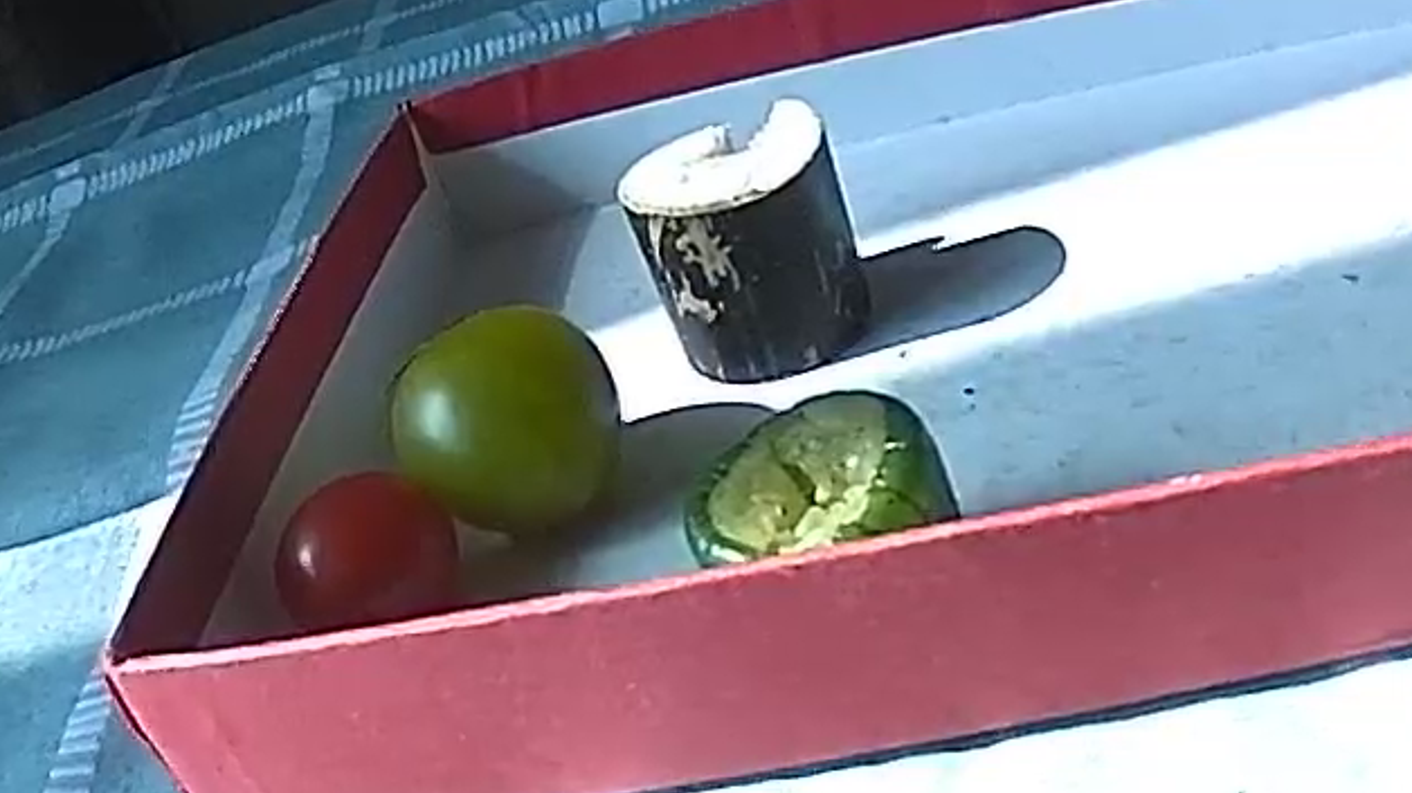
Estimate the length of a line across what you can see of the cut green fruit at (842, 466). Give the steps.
True size ~ 3.0 cm
Edges: (692, 495), (936, 449)
Size in the image = sqrt((936 - 692)**2 + (495 - 449)**2) = 248 px
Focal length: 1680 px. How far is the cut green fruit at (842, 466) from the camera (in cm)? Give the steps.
Depth = focal length * true size / size in the image = 1680 * 3.0 / 248 = 20.3 cm
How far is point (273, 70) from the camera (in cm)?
54.8
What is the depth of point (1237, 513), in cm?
17.3
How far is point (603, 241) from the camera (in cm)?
33.7
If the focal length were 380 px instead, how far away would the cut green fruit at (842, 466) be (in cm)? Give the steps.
Depth = focal length * true size / size in the image = 380 * 3.0 / 248 = 4.6 cm
